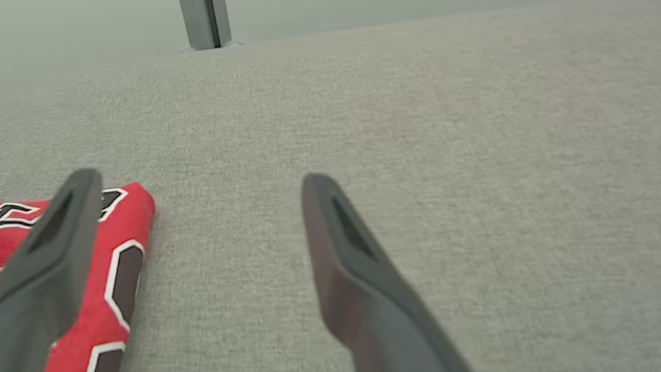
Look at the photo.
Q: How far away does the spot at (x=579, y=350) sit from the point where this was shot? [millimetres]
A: I'd say 199mm.
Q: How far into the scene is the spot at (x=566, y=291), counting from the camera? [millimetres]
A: Estimated at 217mm.
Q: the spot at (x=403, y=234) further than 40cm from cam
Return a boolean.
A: False
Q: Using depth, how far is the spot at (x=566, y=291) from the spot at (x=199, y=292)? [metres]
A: I get 0.142m.
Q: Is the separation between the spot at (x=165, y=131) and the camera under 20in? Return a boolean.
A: True
